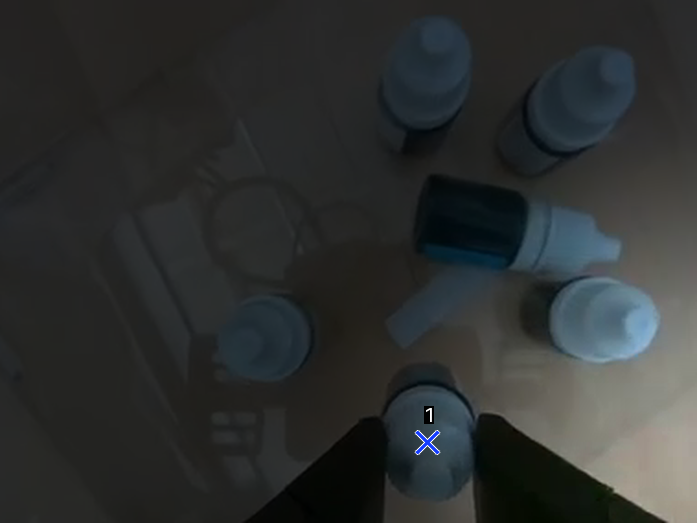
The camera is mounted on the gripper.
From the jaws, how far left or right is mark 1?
left: 0.2 cm
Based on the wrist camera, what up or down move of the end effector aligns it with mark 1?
up: 0.8 cm
